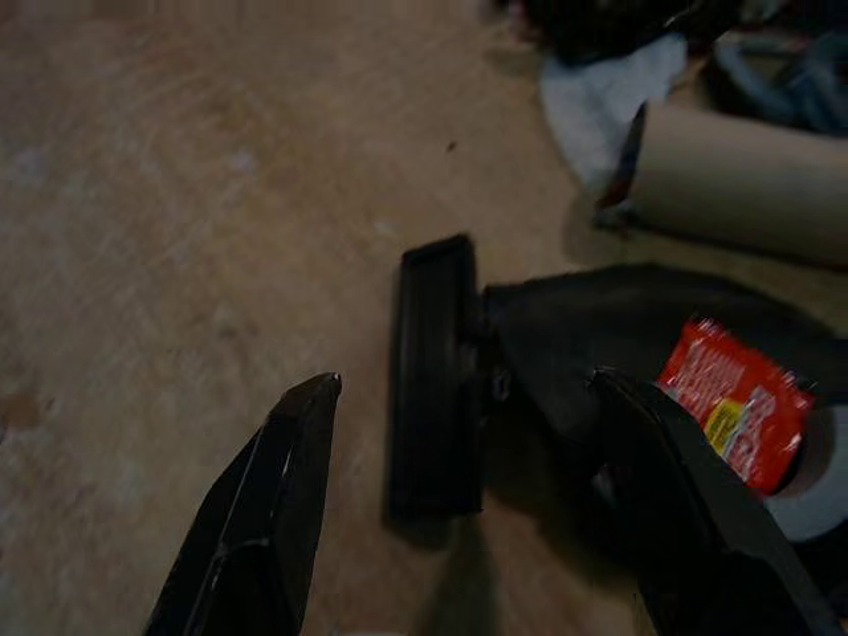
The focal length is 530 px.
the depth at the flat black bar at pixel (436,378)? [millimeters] Roughly 137 mm
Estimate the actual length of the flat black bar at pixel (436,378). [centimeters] Roughly 7.6 cm
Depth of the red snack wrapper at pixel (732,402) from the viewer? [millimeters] Roughly 128 mm
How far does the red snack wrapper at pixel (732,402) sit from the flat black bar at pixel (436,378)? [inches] Roughly 2.8 in
